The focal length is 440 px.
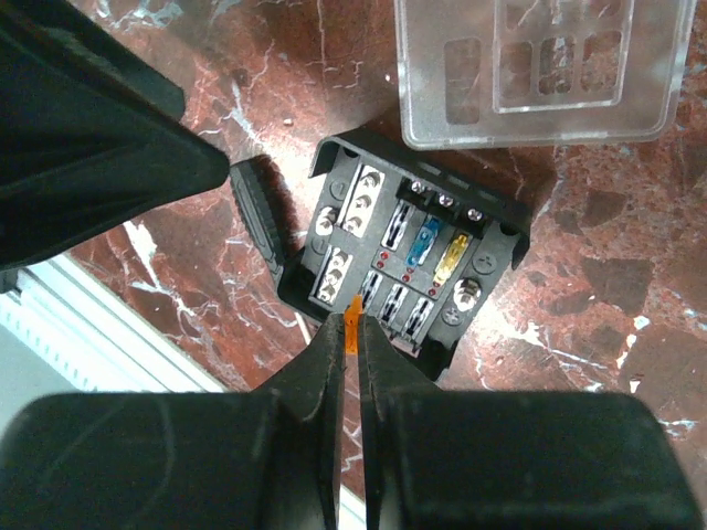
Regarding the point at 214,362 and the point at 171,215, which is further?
the point at 214,362

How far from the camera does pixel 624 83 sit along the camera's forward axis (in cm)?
13.2

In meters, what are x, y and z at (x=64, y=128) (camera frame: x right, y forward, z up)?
(-0.078, 0.115, 0.037)

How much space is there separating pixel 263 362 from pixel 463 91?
201 millimetres

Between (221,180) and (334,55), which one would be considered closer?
(221,180)

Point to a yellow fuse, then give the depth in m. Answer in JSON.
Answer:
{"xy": [452, 257], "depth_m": 0.172}

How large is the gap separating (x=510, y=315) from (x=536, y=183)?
0.062 meters

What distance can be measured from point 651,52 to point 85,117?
163 mm

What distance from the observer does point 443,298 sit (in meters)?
0.182

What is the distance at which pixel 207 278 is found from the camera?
10.48 inches

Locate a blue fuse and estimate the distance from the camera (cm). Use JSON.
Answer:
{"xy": [425, 234], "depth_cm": 17.2}

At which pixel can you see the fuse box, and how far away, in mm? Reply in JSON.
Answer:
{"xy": [403, 260], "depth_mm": 180}

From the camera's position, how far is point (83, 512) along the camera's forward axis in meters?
0.029

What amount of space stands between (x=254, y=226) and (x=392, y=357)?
13.8 centimetres

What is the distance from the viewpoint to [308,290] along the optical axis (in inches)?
8.42

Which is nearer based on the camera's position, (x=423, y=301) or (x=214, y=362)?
(x=423, y=301)

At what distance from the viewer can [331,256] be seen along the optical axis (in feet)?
0.635

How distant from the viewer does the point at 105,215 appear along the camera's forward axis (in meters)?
0.136

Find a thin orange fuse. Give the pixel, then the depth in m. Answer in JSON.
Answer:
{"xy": [354, 320], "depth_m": 0.132}

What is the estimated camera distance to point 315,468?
0.056 metres

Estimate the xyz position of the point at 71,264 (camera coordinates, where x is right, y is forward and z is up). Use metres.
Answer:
(-0.206, 0.310, 0.003)
